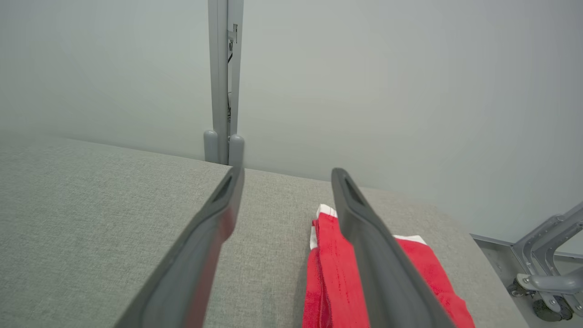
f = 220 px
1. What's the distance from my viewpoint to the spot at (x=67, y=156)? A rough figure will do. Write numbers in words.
Twenty-nine centimetres.
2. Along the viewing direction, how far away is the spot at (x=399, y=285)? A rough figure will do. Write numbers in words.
Six centimetres.
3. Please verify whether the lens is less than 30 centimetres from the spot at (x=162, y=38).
Nope.
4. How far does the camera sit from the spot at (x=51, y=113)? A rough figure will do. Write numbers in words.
Fifty-nine centimetres.
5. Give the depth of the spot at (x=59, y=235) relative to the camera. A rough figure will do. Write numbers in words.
Twenty centimetres.
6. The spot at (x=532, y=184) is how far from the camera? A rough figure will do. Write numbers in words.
Sixty centimetres.
